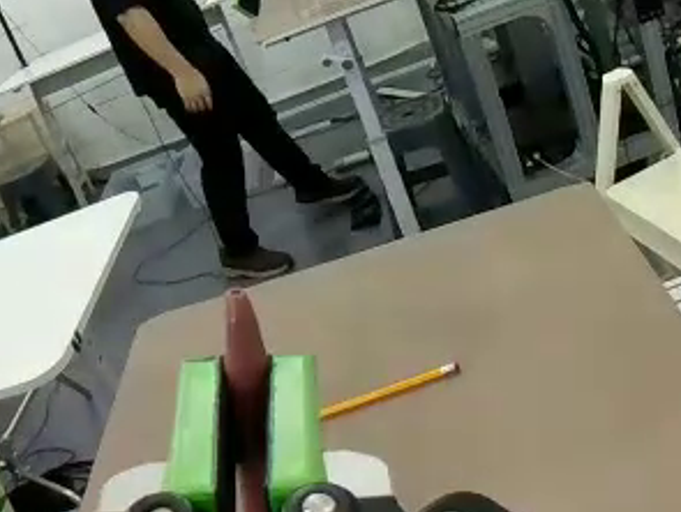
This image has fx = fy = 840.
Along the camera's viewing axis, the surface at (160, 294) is 3.29 meters out.
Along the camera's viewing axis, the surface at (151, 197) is 4.19 meters out.
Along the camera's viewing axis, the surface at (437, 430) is 0.72 meters out.
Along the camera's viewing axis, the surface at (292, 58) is 4.32 meters out.
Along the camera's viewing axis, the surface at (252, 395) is 0.15 meters out.
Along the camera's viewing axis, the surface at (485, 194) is 2.66 meters out.
